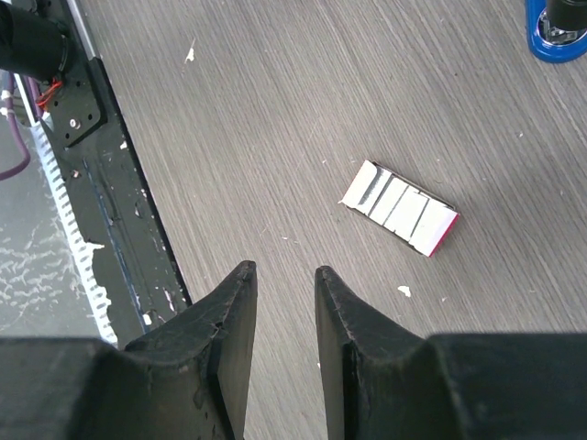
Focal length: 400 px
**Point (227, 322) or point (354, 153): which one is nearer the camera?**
point (227, 322)

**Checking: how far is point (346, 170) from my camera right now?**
30.8cm

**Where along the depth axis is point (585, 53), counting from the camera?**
24.2cm

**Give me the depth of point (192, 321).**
8.8cm

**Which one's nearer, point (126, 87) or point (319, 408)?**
point (319, 408)

